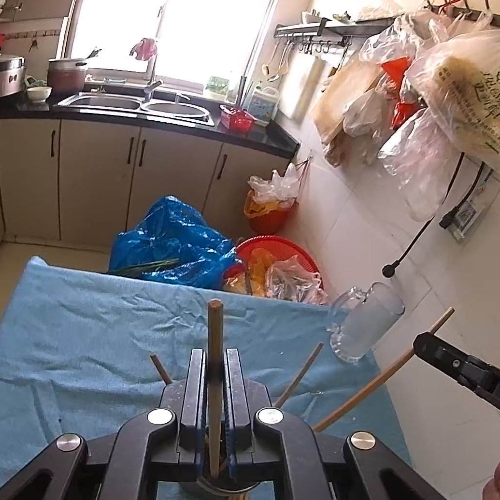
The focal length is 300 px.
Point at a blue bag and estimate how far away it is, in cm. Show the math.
Location: (173, 230)
Edge pixels: (127, 231), (235, 253)
Apparent size = sqrt((235 - 127)**2 + (253 - 231)**2) = 110 px
True size ~ 29.7 cm
Depth = focal length * true size / apparent size = 300 * 29.7 / 110 = 81.0 cm
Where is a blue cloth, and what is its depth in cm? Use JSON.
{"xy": [76, 339], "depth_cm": 40.4}
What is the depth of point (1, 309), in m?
1.11
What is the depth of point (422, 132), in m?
0.46
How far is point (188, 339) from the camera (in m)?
0.47
